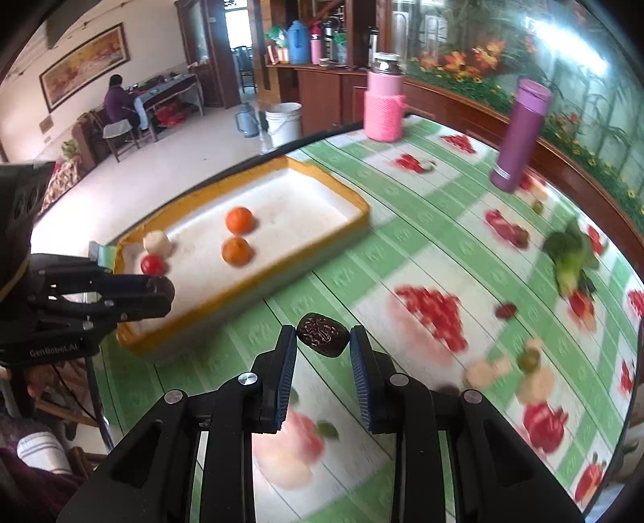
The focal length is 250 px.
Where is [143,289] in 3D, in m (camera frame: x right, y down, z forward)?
(-0.131, 0.015, 0.150)

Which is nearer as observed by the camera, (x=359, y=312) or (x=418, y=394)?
(x=418, y=394)

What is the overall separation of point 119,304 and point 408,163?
0.44 meters

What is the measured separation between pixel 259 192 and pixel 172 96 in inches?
137.73

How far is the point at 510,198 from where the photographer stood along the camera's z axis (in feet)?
1.10

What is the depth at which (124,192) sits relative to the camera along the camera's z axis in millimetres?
1812

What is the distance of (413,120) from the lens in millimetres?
514

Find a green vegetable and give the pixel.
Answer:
(569, 257)

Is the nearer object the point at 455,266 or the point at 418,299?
the point at 418,299

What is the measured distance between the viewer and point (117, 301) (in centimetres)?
11.7

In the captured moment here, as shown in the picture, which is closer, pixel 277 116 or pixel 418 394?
pixel 418 394

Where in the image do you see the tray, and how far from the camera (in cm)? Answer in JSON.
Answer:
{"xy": [364, 211], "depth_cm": 24.9}

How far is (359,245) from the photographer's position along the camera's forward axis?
0.917ft

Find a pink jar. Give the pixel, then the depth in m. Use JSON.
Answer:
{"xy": [384, 107], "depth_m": 0.370}

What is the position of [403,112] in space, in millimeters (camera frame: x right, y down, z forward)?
(158, -297, 382)

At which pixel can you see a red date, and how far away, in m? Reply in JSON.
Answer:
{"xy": [506, 309], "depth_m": 0.205}

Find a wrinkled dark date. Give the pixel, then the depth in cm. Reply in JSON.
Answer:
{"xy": [322, 334], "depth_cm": 11.6}

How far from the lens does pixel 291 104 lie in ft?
5.55

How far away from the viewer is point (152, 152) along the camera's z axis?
2.29m

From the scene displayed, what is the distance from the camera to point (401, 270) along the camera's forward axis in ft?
0.84

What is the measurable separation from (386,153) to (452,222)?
0.626ft

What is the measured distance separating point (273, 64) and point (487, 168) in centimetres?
182.9
